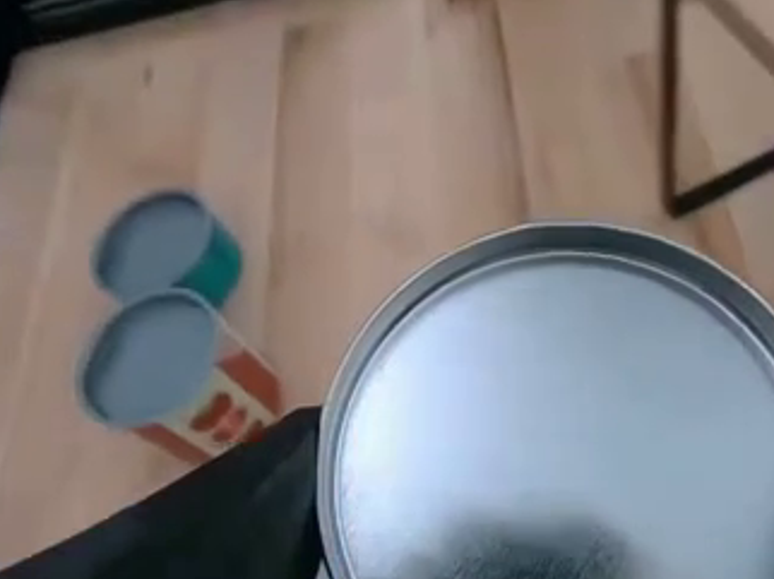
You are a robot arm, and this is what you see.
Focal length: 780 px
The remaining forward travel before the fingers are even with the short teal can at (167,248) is 27.7 centimeters.
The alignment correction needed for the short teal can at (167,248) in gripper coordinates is 17.9 centimeters to the left and 5.6 centimeters down.
